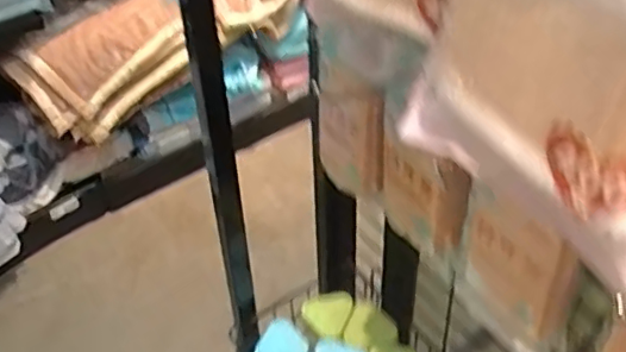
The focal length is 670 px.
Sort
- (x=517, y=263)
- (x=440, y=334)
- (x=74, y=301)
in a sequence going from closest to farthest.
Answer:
(x=517, y=263), (x=440, y=334), (x=74, y=301)

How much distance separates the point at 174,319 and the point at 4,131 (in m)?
0.71

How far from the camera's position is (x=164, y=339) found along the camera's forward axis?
1704 mm

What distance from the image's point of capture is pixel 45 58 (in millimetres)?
1604

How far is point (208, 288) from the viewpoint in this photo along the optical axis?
1810 millimetres

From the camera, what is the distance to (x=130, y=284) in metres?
1.83

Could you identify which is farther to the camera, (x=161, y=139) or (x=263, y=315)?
(x=161, y=139)

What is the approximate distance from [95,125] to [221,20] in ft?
1.47

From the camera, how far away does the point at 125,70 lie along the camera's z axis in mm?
1668

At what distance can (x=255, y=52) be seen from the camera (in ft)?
6.40

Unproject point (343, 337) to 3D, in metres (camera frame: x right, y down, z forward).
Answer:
(0.029, 0.158, 0.656)

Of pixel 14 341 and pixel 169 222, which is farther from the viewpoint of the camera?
pixel 169 222

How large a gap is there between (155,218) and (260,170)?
0.39 meters

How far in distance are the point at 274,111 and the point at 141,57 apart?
51.7 cm

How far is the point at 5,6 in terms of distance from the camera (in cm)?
148.3

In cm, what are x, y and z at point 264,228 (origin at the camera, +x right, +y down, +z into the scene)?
(-13.8, 15.1, 189.8)

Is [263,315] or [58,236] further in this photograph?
[58,236]

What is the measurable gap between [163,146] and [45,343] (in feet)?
2.07

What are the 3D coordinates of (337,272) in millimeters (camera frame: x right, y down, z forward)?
(26, 103, 714)

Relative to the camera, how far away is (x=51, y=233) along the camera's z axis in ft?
6.01

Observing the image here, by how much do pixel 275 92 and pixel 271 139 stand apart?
165 mm

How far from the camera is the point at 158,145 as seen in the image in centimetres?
193.3

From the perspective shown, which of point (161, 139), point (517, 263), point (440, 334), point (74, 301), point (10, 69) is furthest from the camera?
point (161, 139)
